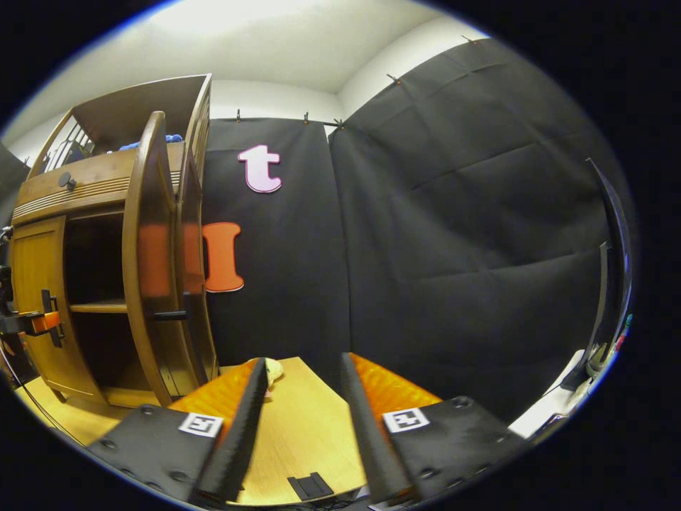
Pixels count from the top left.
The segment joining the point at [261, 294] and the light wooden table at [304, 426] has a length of 26.7 inches.
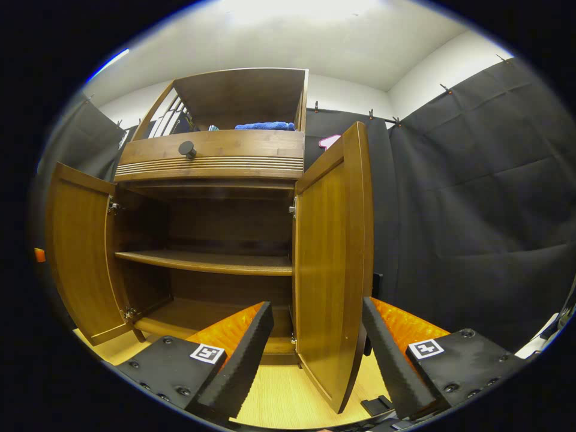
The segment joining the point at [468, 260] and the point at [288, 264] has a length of 29.4 inches.
